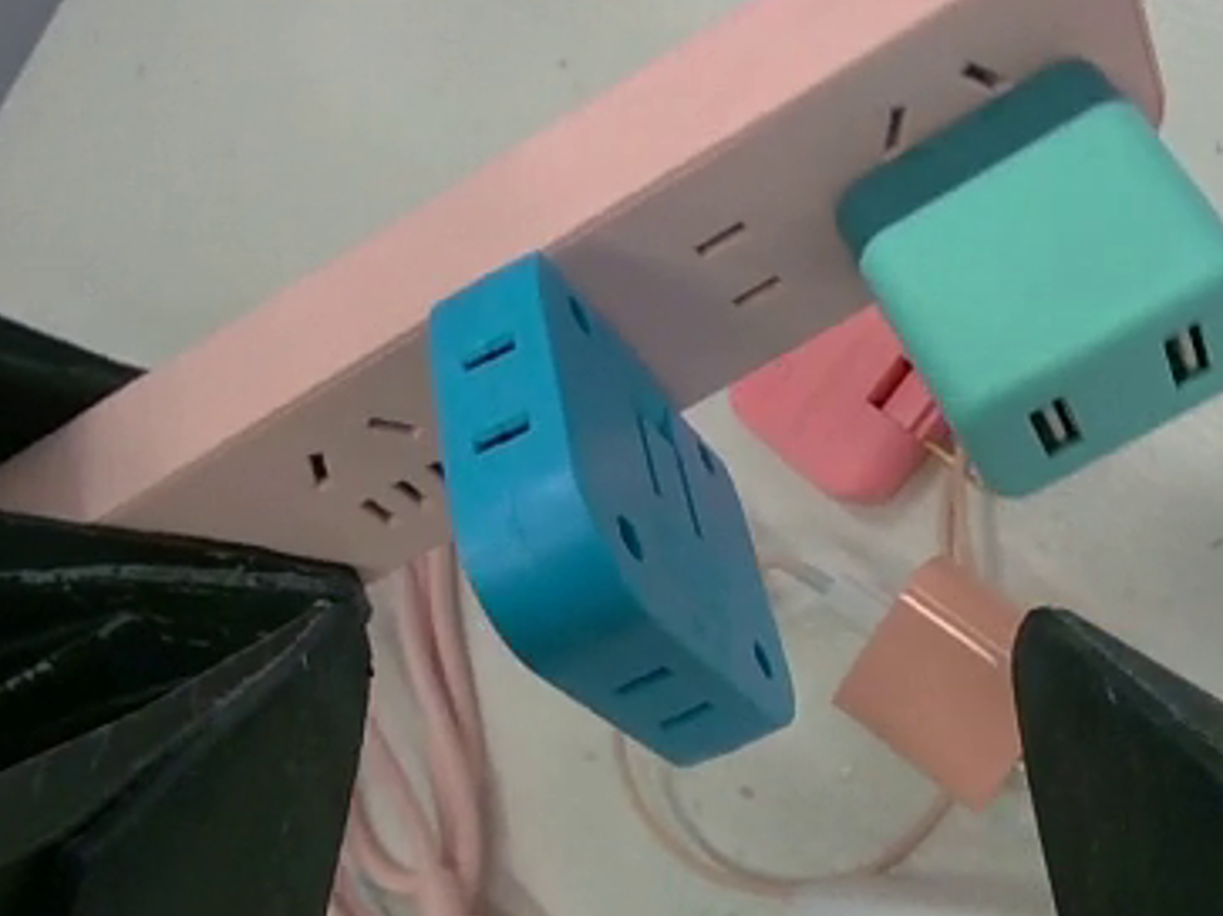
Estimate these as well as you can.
If this photo were rotated 90 degrees clockwise, would the teal plug @ (1052, 267) be below or above the blue socket block @ (601, 530)?
A: above B: below
=> B: below
Sweeping a ruler's edge bottom-to-top across the picture, which object does it meet first, the teal plug @ (1052, 267) or the blue socket block @ (601, 530)?
A: the blue socket block B: the teal plug
=> A: the blue socket block
A person stands across from the camera looking straight at it. To that person, is the teal plug @ (1052, 267) on the left or right side of the blue socket block @ (601, 530)?
A: right B: left
=> B: left
Reading the photo row by row from the top, which of the teal plug @ (1052, 267) or the blue socket block @ (601, 530) would you reach first?
A: the teal plug B: the blue socket block
=> A: the teal plug
